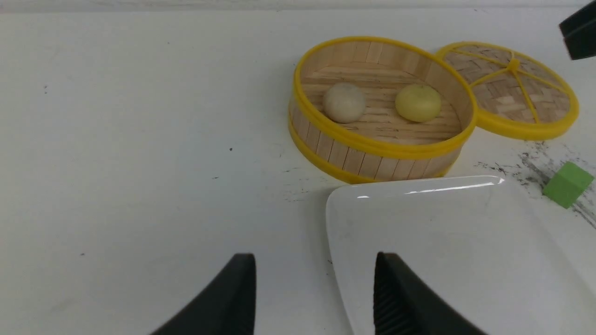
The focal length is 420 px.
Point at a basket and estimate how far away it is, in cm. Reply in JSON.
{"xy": [373, 160], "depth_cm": 45.1}
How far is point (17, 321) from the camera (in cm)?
33.6
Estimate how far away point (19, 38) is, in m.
0.580
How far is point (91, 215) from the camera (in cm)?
40.9
